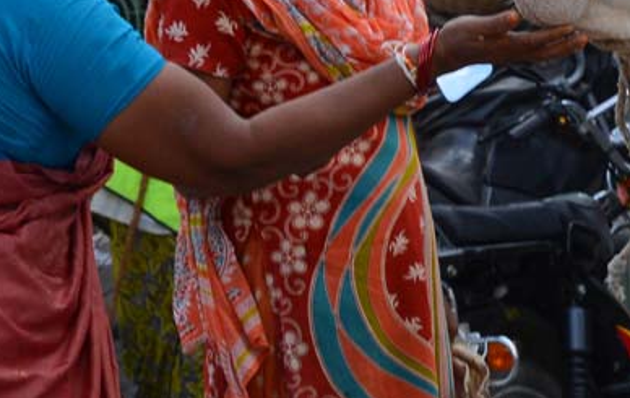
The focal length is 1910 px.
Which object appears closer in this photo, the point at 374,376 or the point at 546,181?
the point at 374,376

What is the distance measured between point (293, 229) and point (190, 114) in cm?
88

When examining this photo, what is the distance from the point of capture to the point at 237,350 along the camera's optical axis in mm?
3621

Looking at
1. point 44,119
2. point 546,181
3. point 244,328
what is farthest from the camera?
point 546,181

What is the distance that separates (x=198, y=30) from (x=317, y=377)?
2.26 ft

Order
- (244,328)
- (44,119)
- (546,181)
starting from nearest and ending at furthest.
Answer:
(44,119) → (244,328) → (546,181)

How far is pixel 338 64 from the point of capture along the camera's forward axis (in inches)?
140

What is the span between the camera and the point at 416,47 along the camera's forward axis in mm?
3063

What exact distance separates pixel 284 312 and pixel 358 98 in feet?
2.51

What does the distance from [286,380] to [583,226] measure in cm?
154

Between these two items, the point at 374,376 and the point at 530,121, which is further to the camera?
the point at 530,121

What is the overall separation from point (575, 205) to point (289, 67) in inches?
64.2

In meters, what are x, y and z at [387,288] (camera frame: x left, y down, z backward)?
(-0.14, 0.17, -3.66)

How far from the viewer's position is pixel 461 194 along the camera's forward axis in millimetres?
5418

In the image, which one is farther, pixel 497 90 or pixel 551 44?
pixel 497 90

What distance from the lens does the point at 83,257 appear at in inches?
112

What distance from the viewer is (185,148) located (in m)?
2.79

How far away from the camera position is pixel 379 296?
12.0ft

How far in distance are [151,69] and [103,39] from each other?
0.08 meters

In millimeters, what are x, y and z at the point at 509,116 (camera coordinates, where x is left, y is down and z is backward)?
(-570, -243, -5616)

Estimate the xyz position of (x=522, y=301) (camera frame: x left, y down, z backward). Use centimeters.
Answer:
(-55, 27, -505)

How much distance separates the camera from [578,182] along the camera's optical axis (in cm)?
555

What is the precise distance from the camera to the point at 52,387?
2.74 m
